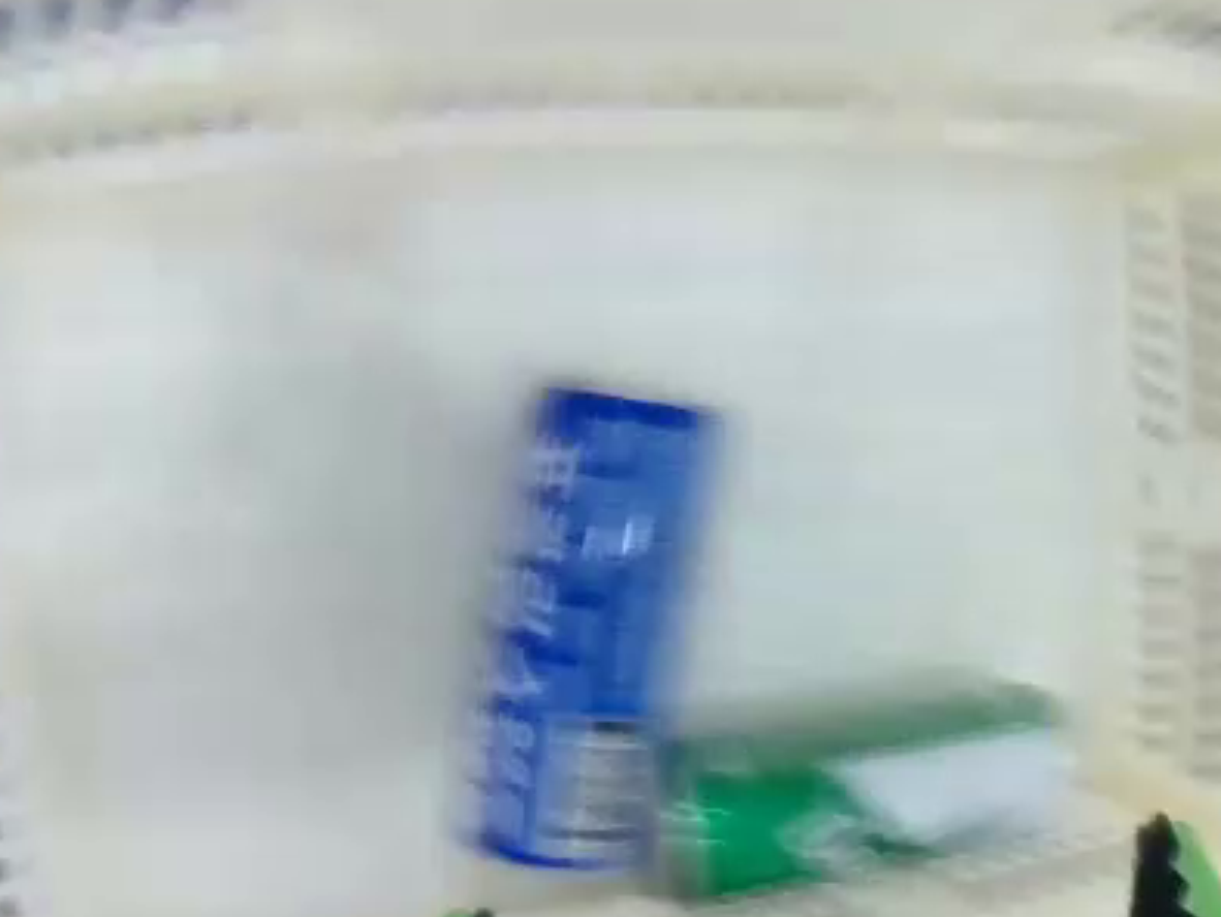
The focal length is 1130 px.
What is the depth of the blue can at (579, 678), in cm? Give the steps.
True size ~ 12.7 cm
Edge pixels: (551, 869), (622, 397)
Size in the image = sqrt((622 - 551)**2 + (869 - 397)**2) = 477 px
Distance = focal length * true size / size in the image = 1130 * 12.7 / 477 = 30.1 cm
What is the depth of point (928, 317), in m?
0.358
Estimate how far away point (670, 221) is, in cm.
32.7
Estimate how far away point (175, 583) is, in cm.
30.0
